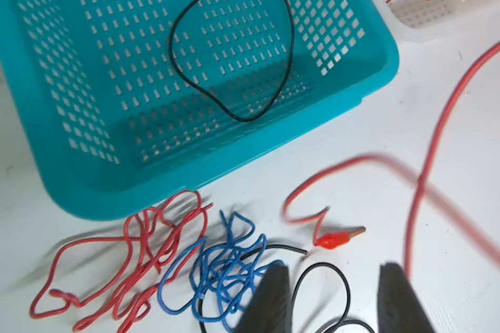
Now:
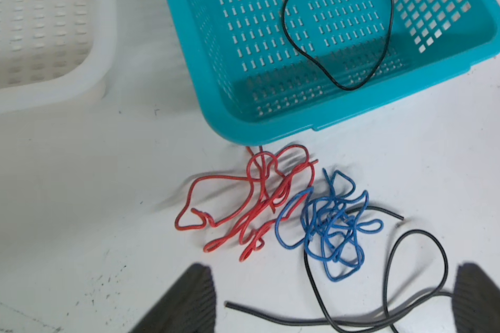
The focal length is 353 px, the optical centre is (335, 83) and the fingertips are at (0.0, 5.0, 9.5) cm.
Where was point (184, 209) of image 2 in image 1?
[42, 292]
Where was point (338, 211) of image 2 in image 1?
[232, 261]
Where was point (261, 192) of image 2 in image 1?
[143, 252]
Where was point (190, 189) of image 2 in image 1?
[54, 261]
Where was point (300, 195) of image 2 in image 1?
[190, 248]
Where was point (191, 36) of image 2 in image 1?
[31, 94]
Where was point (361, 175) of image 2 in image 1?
[262, 212]
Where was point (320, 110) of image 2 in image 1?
[213, 158]
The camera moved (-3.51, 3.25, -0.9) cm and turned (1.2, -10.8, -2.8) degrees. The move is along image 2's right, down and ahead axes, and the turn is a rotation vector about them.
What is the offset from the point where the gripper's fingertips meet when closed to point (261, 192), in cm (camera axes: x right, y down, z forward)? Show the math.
In image 1: (143, 252)
Lens distortion: small
With the camera's turn undone = (143, 252) rotated by (-1.2, 10.8, 2.8) degrees = (213, 240)
Disparity in x = 213 - 261 = -48 px
Pixels from centre = 213 - 335 = -122 px
Depth = (focal length * move right - pixels from centre * move ahead) / disparity = (353 * (-3.51) - (-122) * (-0.9)) / (-48) = (-1239.03 - 109.8) / (-48) = -1348.83 / (-48) = 28.1 cm
Right of the camera ≈ -5.9 cm
Down from the camera ≈ 8.1 cm
Offset = (right, down, depth) - fingertips = (-5.9, 8.1, 28.1) - (0.0, 5.0, 9.5) = (-5.9, 3.1, 18.6) cm
Between the fingers? no
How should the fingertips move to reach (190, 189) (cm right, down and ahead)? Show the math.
In image 1: (54, 261)
Lens distortion: small
With the camera's turn undone = (54, 261) rotated by (-1.2, 10.8, 2.8) degrees = (140, 238)
Disparity in x = 140 - 190 = -50 px
Pixels from centre = 140 - 335 = -195 px
Depth = (focal length * move right - pixels from centre * move ahead) / disparity = (353 * (-3.51) - (-195) * (-0.9)) / (-50) = (-1239.03 - 175.5) / (-50) = -1414.53 / (-50) = 28.3 cm
Right of the camera ≈ -11.7 cm
Down from the camera ≈ 8.0 cm
Offset = (right, down, depth) - fingertips = (-11.7, 8.0, 28.3) - (0.0, 5.0, 9.5) = (-11.7, 3.0, 18.8) cm
Between the fingers? no
